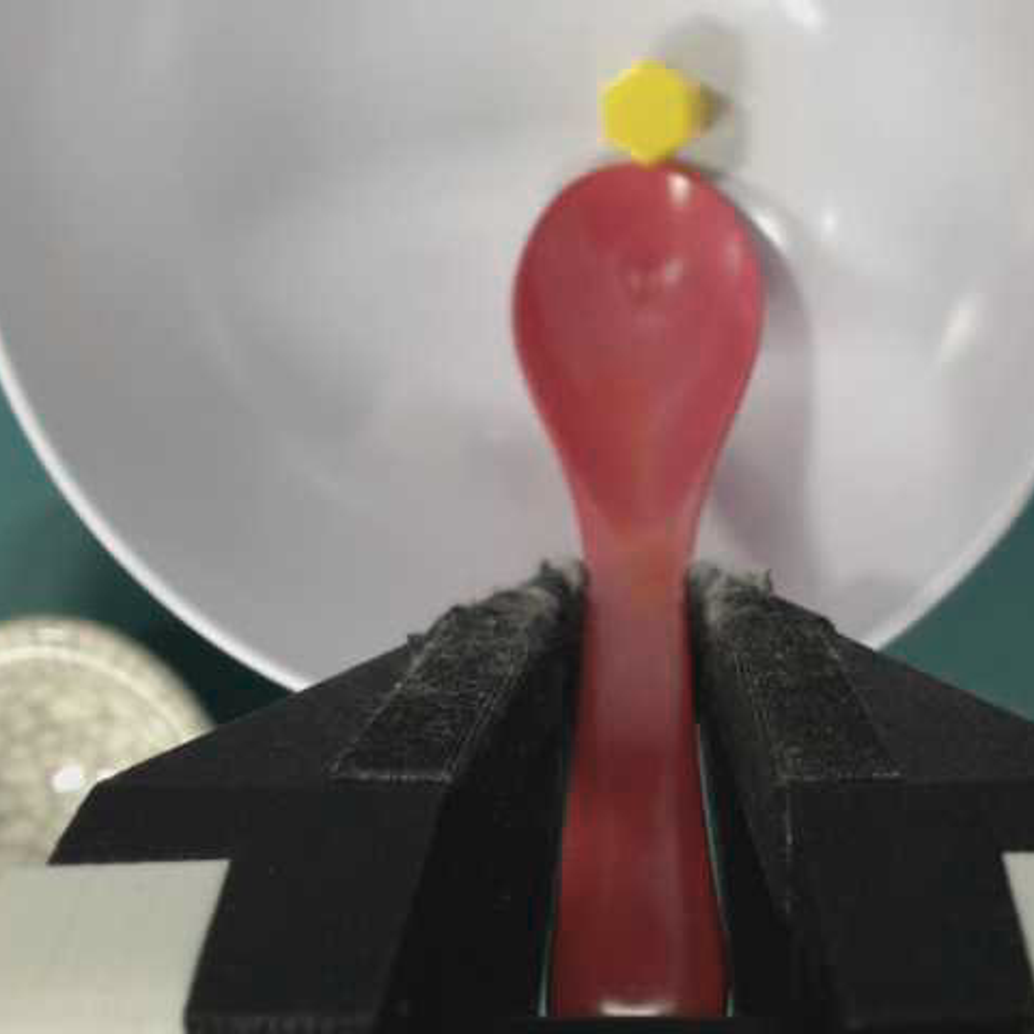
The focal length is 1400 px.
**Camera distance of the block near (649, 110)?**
8.5 inches

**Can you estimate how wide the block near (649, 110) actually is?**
0.6 inches

